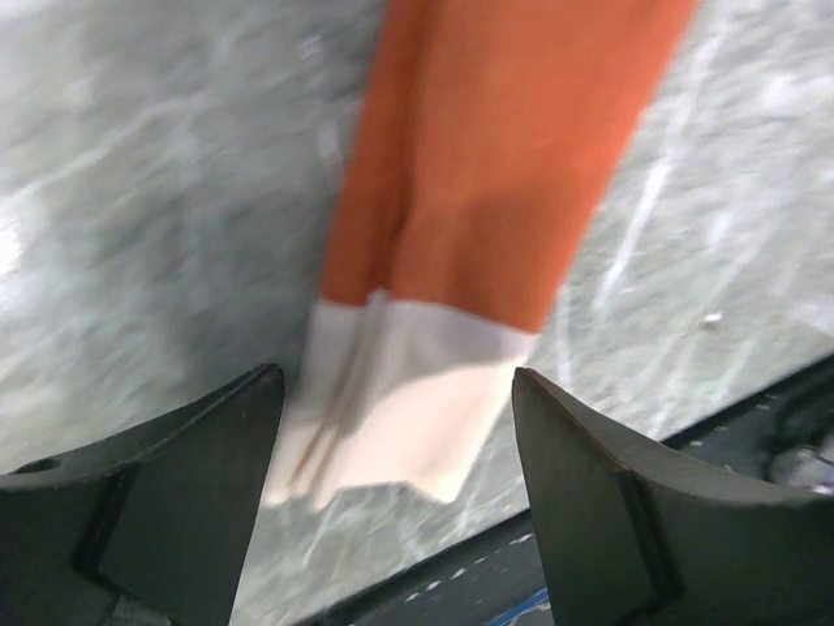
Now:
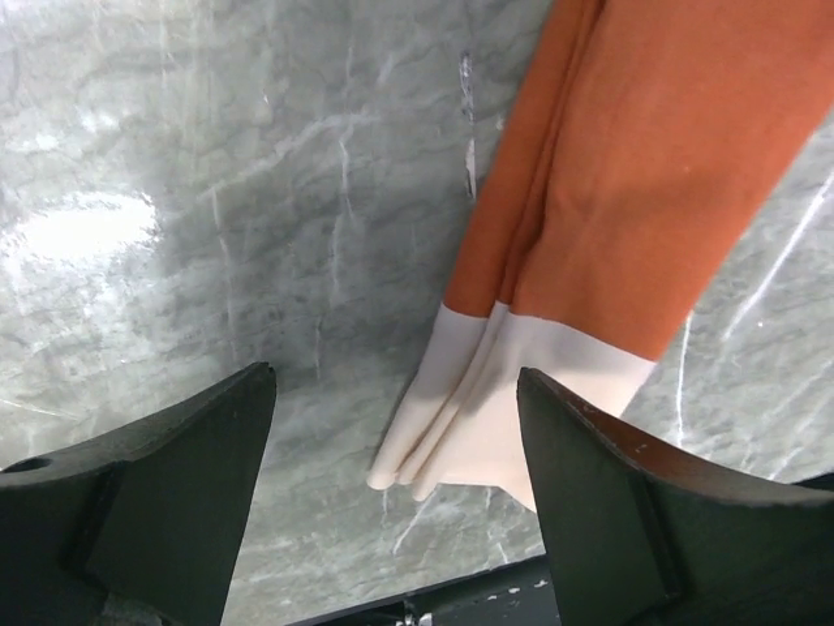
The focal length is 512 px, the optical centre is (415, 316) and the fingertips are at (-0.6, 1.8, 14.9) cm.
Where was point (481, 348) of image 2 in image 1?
[363, 339]
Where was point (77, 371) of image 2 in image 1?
out of view
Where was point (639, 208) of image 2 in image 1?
[499, 189]
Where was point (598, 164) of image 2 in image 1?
[455, 146]
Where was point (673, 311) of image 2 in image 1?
[546, 285]
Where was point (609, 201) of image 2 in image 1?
[470, 183]
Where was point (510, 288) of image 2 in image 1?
[384, 275]
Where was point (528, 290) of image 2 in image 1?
[403, 274]
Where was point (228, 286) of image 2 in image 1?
[67, 299]
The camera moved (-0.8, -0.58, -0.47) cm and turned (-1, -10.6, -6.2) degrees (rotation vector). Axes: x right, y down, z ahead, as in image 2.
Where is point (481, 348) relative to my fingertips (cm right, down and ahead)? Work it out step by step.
Same point in image 1: (363, 339)
Lens distortion: small
With the camera's turn undone = (363, 339) rotated by (1, 10.6, 6.2) degrees = (456, 329)
Disparity in x = 456 - 481 = -25 px
Pixels from centre = 456 - 415 = 41 px
Depth = (focal length × move right - pixels from centre × move ahead) / disparity = (512 × (-0.8) - 41 × (-0.47)) / (-25) = (-409.6 - (-19.27)) / (-25) = -390.33 / (-25) = 15.6 cm
Right of the camera = (x - centre x) × depth / focal length = (481 - 415) × 15.6 / 512 = 2.0 cm
Down from the camera = (y - centre y) × depth / focal length = (348 - 316) × 15.6 / 512 = 1.0 cm
From the fingertips = (right, down, depth) - fingertips = (2.0, 1.0, 15.6) - (-0.6, 1.8, 14.9) = (2.6, -0.8, 0.7) cm
Between the fingers? maybe
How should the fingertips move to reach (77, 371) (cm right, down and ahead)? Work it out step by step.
Same point in image 1: out of view, so can't triangulate
Depth ≈ 14.0 cm
Right of the camera ≈ -9.4 cm
Down from the camera ≈ 1.5 cm
From the fingertips = (right, down, depth) - fingertips = (-9.4, 1.5, 14.0) - (-0.6, 1.8, 14.9) = (-8.8, -0.3, -0.9) cm
Between the fingers? no
